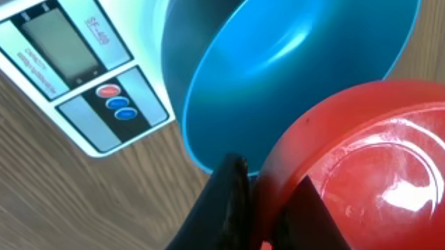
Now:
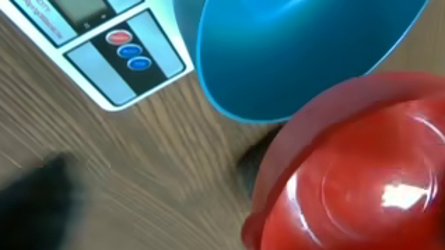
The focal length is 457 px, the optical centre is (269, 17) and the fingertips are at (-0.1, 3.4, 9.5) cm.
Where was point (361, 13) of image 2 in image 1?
[334, 74]
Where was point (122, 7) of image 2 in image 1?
[113, 64]
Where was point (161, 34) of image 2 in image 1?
[148, 87]
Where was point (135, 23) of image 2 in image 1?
[124, 78]
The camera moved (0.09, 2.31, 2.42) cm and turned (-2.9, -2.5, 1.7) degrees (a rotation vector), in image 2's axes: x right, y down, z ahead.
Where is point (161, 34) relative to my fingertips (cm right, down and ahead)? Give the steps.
Match in image 1: (148, 87)
Lens distortion: small
Without the rotation = (148, 87) rotated by (2.9, 2.5, -1.7) degrees = (172, 66)
Parallax in y = 66 - 34 = 32 px
Pixels from centre = 66 - 17 = 49 px
Depth = (focal length · move down - pixels from centre · move ahead) / parallax = (457 · 2.31 - 49 · 2.42) / 32 = (1055.67 - 118.58) / 32 = 937.09 / 32 = 29.3 cm
Right of the camera = (x - centre x) · depth / focal length = (161 - 269) · 29.3 / 457 = -6.9 cm
Down from the camera = (y - centre y) · depth / focal length = (34 - 17) · 29.3 / 457 = 1.1 cm
From the fingertips = (right, down, depth) - fingertips = (-6.9, 1.1, 29.3) - (-0.1, 3.4, 9.5) = (-6.8, -2.3, 19.8) cm
Between the fingers? no
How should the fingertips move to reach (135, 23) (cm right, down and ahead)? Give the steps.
Match in image 1: (124, 78)
Lens distortion: small
Without the rotation = (124, 78) rotated by (2.9, 2.5, -1.7) degrees = (148, 58)
Parallax in y = 58 - 23 = 35 px
Pixels from centre = 58 - 17 = 41 px
Depth = (focal length · move down - pixels from centre · move ahead) / parallax = (457 · 2.31 - 41 · 2.42) / 35 = (1055.67 - 99.22) / 35 = 956.45 / 35 = 27.3 cm
Right of the camera = (x - centre x) · depth / focal length = (135 - 269) · 27.3 / 457 = -8.0 cm
Down from the camera = (y - centre y) · depth / focal length = (23 - 17) · 27.3 / 457 = 0.4 cm
From the fingertips = (right, down, depth) - fingertips = (-8.0, 0.4, 27.3) - (-0.1, 3.4, 9.5) = (-7.9, -3.0, 17.8) cm
Between the fingers? no
